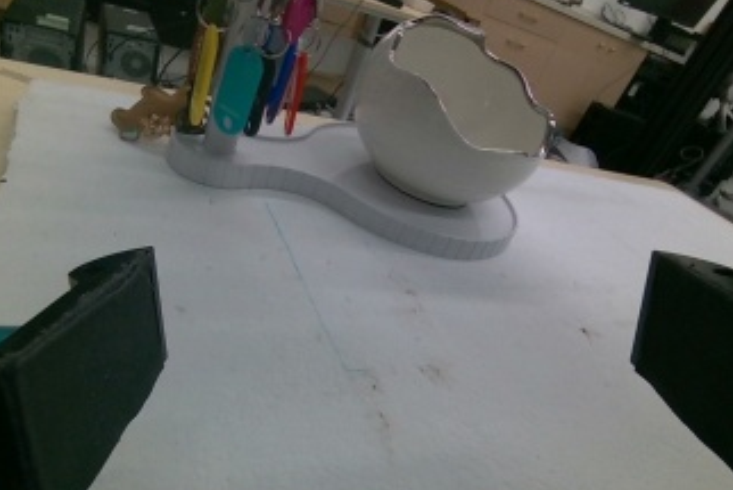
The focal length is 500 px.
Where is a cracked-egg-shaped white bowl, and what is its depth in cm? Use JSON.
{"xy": [454, 156], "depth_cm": 29.3}
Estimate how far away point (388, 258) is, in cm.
29.0
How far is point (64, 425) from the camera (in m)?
0.059
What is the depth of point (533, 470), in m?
0.195
